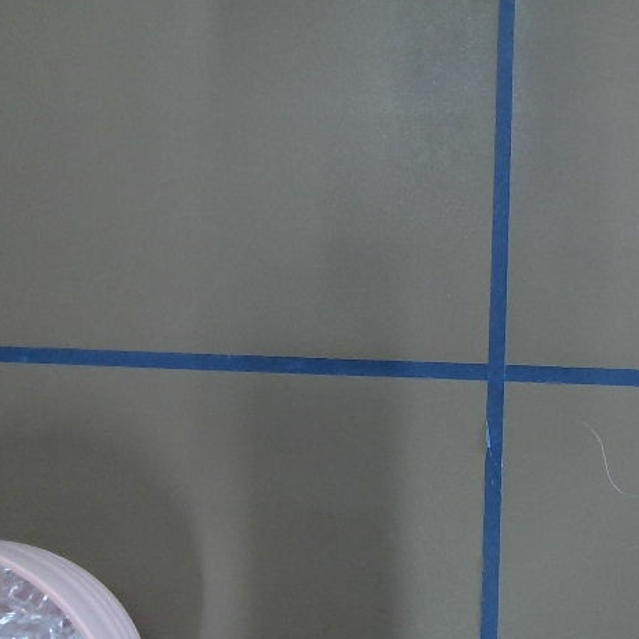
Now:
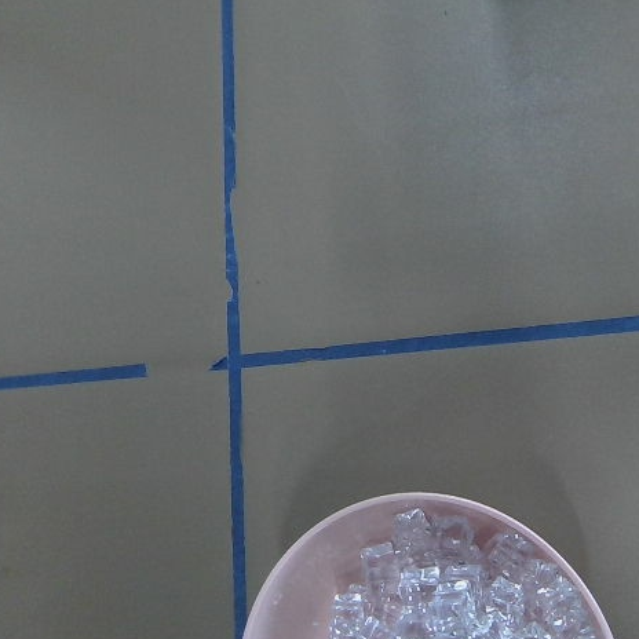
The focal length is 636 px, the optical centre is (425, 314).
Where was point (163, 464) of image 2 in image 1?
out of view
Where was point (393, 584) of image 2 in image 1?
out of view
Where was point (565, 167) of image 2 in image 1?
[257, 182]
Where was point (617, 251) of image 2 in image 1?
[295, 283]
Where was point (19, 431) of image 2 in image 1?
out of view
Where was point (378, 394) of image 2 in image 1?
[8, 407]
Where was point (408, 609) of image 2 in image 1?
out of view
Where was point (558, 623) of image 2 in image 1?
out of view
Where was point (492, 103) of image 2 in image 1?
[193, 98]
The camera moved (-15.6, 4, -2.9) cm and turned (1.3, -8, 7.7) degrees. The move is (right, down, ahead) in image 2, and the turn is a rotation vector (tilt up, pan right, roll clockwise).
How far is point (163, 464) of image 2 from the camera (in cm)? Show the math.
Same point in image 1: out of view, so can't triangulate
Depth by eye: about 47.2 cm
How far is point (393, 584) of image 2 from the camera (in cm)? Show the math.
Same point in image 1: out of view, so can't triangulate
Depth by eye: about 39.4 cm
